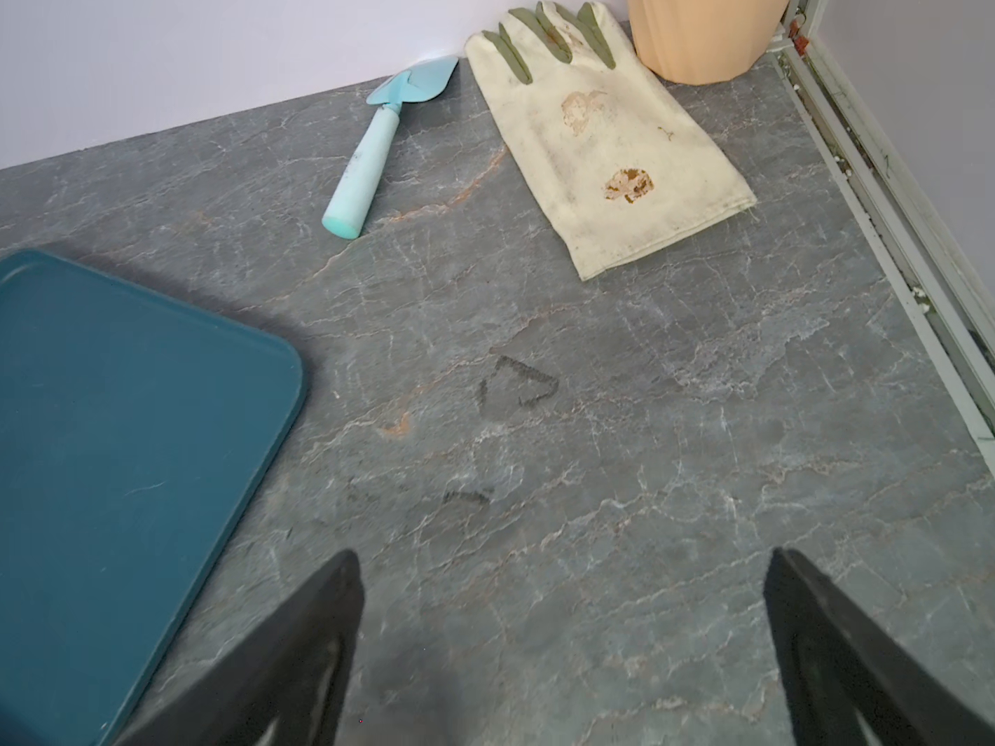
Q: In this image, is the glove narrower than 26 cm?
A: yes
